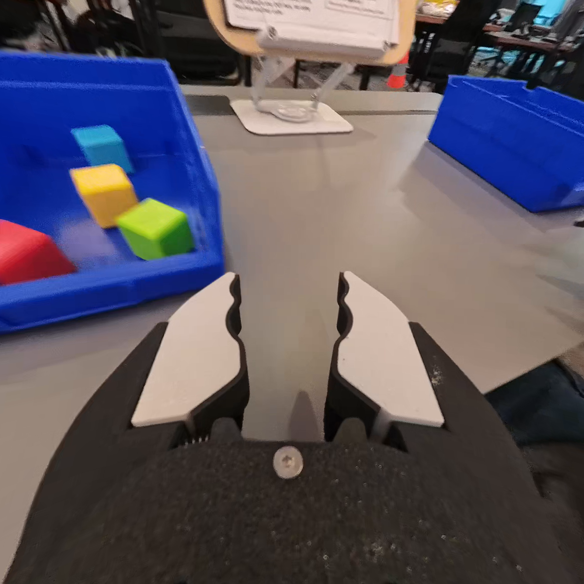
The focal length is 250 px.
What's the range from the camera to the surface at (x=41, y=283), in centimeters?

15.4 centimeters

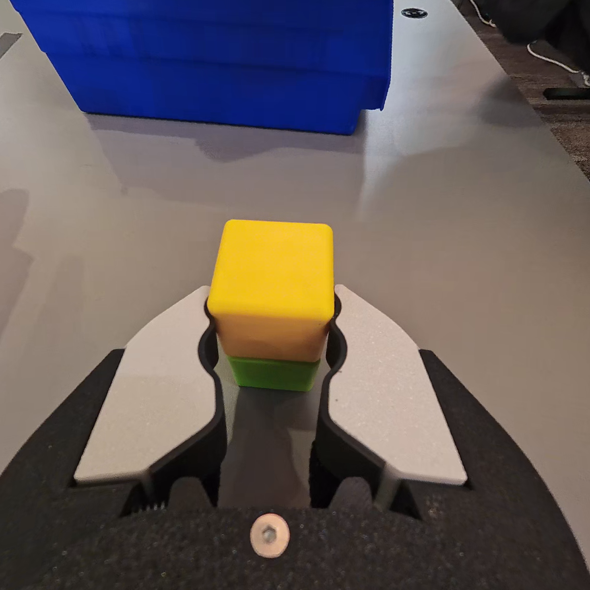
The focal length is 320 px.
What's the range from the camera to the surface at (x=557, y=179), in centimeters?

28.2 centimeters

